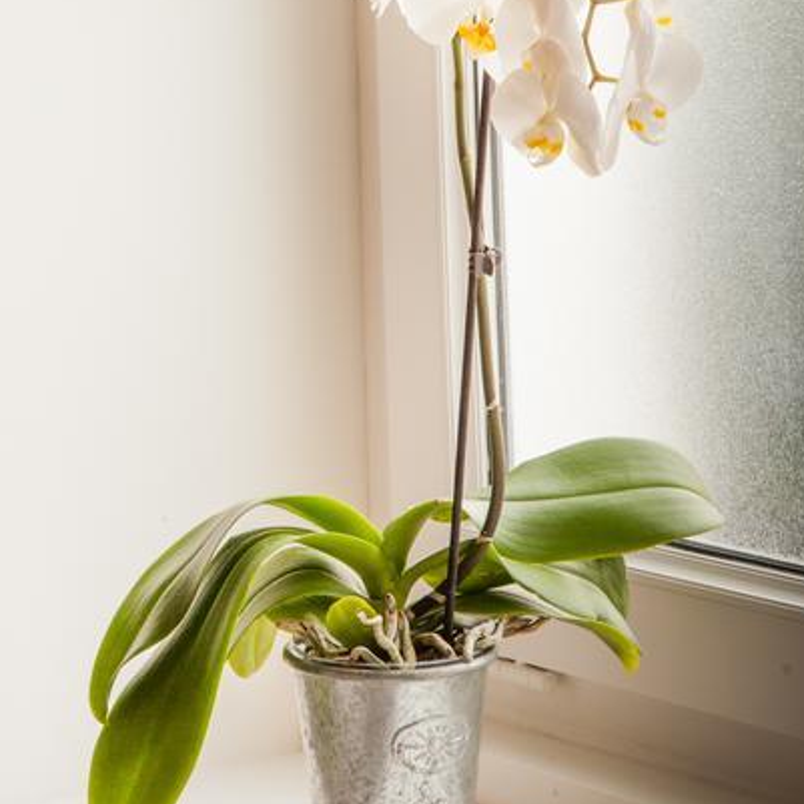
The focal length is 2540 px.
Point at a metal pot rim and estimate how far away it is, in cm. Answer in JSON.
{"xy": [387, 670], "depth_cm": 155.9}
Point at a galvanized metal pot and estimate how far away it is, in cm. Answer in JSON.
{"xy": [391, 764], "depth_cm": 156.9}
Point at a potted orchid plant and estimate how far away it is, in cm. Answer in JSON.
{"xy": [540, 510], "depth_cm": 157.7}
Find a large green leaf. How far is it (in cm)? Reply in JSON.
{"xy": [169, 706], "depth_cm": 149.9}
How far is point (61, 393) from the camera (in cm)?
185.4
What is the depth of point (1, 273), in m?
1.823
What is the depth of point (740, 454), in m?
1.715
